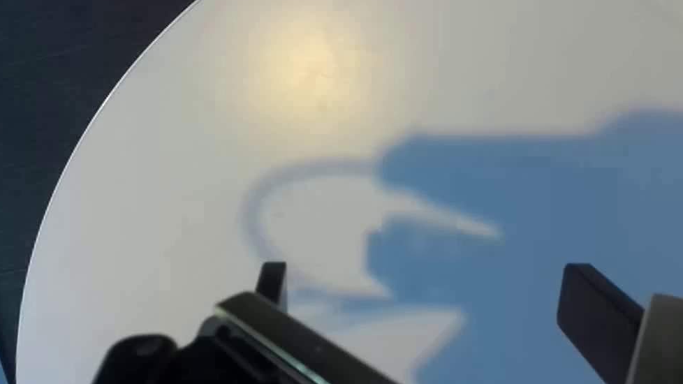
<question>Looking at this photo, what's the depth of point [21, 25]?
1. 755 millimetres
2. 1354 millimetres
3. 2431 millimetres</question>
<answer>2</answer>
<question>For the log: distance between point [21, 25] and point [329, 24]?
1. 629 millimetres
2. 141 millimetres
3. 1329 millimetres
4. 298 millimetres</question>
<answer>3</answer>
<question>Estimate the distance that separates point [282, 8] and point [28, 350].
1. 378 millimetres
2. 224 millimetres
3. 640 millimetres</question>
<answer>1</answer>
<question>700 millimetres — is point [329, 24] closer than that to the camera?
1. No
2. Yes</question>
<answer>2</answer>
<question>Which has more distance from the camera: point [28, 350] or point [336, 5]?
1. point [28, 350]
2. point [336, 5]</question>
<answer>1</answer>
